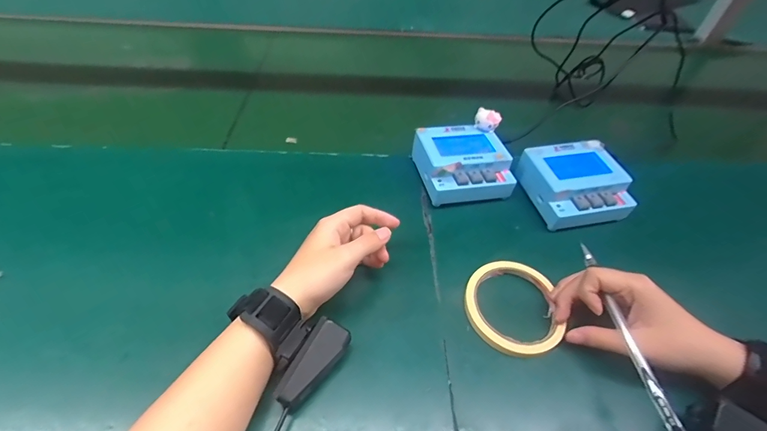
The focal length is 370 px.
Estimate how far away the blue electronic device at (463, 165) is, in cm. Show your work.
Opposite edges: (411, 159), (512, 159)
Physical size ~ 12.4 cm
Size in the image = 512 - 411 = 101 px
Depth = focal length * physical size / size in the image = 370 * 12.4 / 101 = 45.4 cm
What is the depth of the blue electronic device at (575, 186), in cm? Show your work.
Opposite edges: (525, 192), (630, 175)
Physical size ~ 12.6 cm
Size in the image = sqrt((630 - 525)**2 + (192 - 175)**2) = 106 px
Depth = focal length * physical size / size in the image = 370 * 12.6 / 106 = 44.0 cm
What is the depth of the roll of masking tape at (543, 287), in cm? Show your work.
Opposite edges: (470, 323), (568, 324)
Physical size ~ 9.4 cm
Size in the image = sqrt((568 - 470)**2 + (324 - 323)**2) = 98 px
Depth = focal length * physical size / size in the image = 370 * 9.4 / 98 = 35.5 cm
